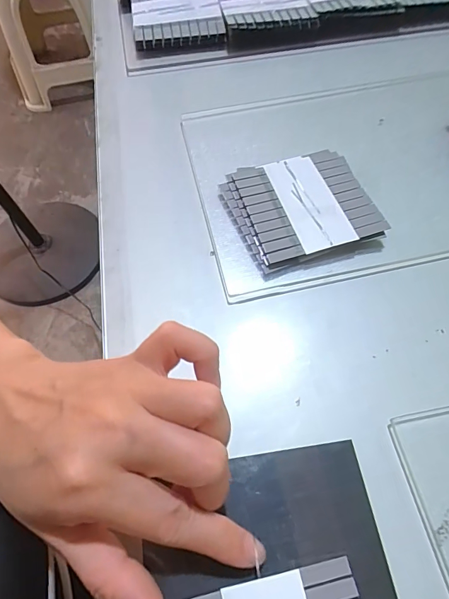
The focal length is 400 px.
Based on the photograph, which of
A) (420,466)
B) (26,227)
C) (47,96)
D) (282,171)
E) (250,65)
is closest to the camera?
(420,466)

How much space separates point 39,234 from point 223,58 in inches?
36.47

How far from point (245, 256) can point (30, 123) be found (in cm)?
149.2

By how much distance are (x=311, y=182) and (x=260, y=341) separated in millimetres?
116

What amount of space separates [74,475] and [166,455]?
34 millimetres

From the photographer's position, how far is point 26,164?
130.4cm

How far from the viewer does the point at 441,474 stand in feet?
0.635

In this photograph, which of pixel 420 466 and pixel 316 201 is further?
pixel 316 201

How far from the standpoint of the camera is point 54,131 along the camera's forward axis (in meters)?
1.396

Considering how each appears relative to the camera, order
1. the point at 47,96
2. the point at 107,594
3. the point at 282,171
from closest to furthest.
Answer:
the point at 107,594, the point at 282,171, the point at 47,96

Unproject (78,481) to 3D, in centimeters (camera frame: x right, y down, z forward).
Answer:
(-5.3, 6.6, 14.7)

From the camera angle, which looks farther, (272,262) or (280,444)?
(272,262)

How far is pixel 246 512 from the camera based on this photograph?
190mm

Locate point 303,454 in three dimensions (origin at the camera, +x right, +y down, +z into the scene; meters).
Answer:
(0.039, 0.078, 0.202)

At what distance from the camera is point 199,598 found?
0.565 feet

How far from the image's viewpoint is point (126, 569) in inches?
6.35

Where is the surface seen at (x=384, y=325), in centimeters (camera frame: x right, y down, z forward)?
(9.3, 1.5, 23.5)

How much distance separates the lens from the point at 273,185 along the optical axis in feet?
0.882

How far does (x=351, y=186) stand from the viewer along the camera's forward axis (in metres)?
0.268

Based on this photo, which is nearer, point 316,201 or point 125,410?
point 125,410

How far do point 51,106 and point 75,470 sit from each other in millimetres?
1590

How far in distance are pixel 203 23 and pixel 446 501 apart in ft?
1.288

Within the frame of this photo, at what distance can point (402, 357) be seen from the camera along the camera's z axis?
225 millimetres
